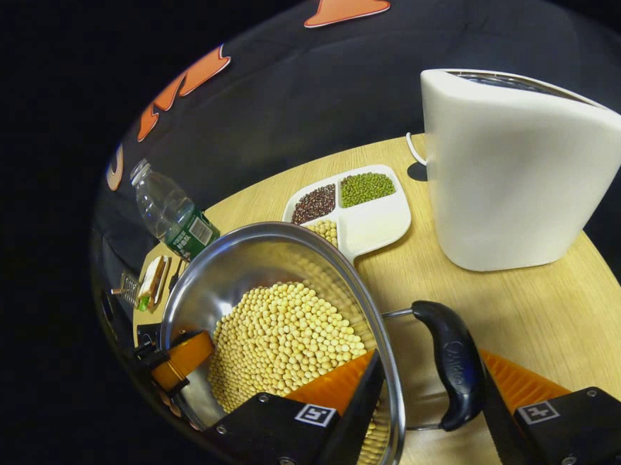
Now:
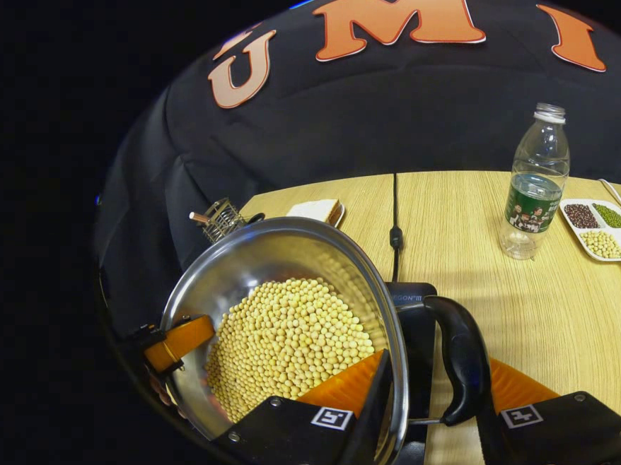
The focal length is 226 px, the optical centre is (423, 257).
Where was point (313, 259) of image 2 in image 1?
[294, 264]
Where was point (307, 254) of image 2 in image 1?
[287, 259]
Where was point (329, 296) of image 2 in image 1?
[316, 299]
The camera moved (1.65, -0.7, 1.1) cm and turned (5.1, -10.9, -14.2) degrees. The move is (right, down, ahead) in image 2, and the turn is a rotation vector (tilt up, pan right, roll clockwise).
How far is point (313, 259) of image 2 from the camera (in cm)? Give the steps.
In image 1: (294, 264)
Lens distortion: too large to triangulate
Depth by eye ≈ 18.8 cm
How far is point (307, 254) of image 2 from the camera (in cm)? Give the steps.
In image 1: (287, 259)
Lens distortion: too large to triangulate
Depth by eye ≈ 18.6 cm
